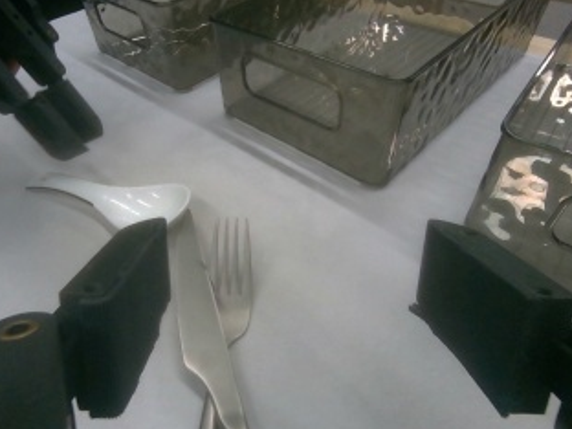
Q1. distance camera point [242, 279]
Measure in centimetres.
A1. Relative to the camera, point [242, 279] sits at a depth of 21.5 centimetres.

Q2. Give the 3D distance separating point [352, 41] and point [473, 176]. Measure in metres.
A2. The 3D distance between point [352, 41] and point [473, 176] comes to 0.215 metres.

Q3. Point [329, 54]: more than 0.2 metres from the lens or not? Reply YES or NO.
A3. YES.

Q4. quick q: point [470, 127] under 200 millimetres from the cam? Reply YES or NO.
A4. NO.

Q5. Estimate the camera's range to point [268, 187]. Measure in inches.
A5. Looking through the camera, point [268, 187] is about 10.5 inches away.

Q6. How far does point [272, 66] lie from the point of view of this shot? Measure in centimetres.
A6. From the viewpoint of this photo, point [272, 66] is 26.1 centimetres away.

